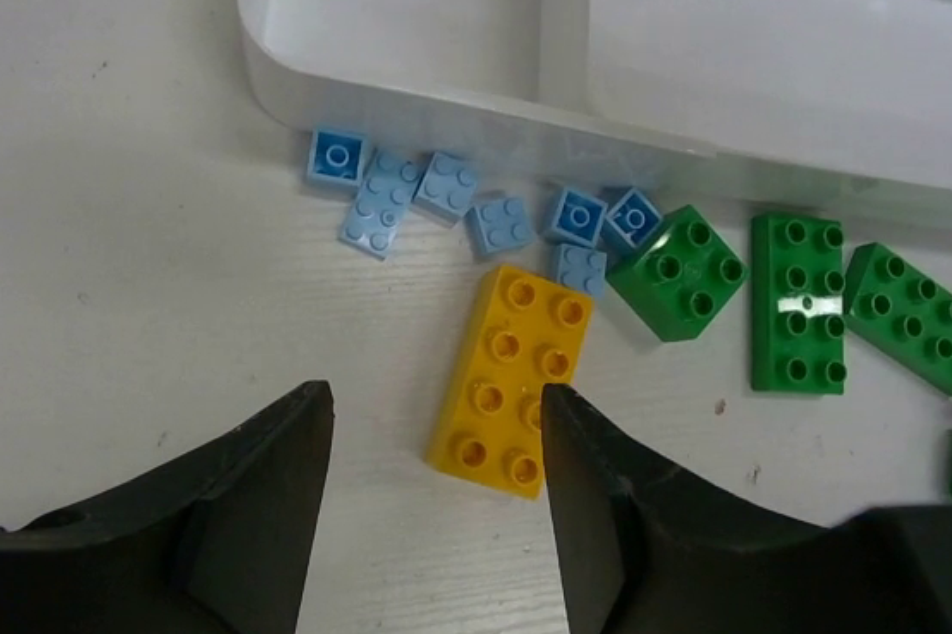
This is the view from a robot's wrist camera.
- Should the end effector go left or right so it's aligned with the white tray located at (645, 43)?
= right
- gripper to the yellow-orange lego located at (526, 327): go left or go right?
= right
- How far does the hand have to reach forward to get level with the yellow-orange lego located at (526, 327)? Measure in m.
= 0.044
